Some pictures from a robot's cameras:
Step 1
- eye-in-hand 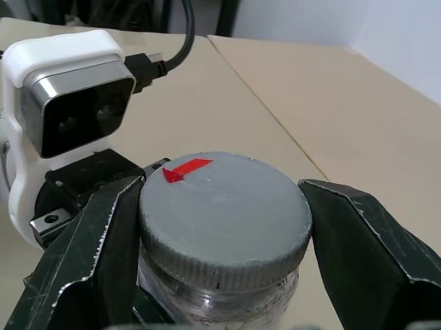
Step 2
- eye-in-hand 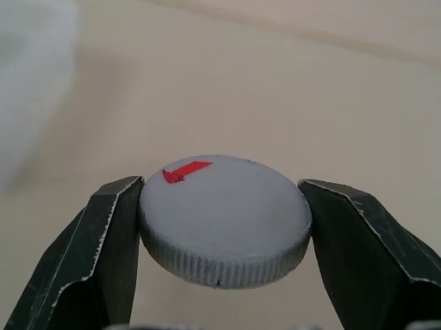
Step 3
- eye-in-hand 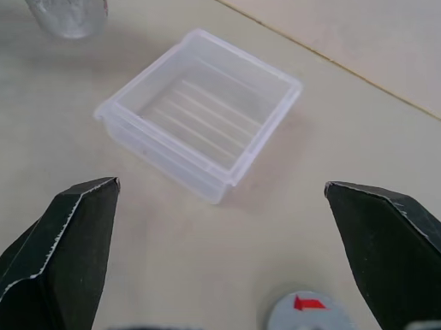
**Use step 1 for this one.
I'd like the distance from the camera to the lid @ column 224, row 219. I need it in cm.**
8.6

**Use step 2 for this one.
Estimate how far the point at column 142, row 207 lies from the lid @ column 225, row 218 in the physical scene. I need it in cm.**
2.2

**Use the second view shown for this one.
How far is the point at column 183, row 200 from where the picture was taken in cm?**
9.1

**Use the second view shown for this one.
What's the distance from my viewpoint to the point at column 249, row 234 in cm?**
8.2

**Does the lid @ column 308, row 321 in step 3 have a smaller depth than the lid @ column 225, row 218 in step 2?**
Nope.

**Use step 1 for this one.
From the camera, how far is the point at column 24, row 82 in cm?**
11.1

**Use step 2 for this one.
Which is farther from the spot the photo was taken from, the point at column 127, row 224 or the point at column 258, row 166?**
point at column 258, row 166

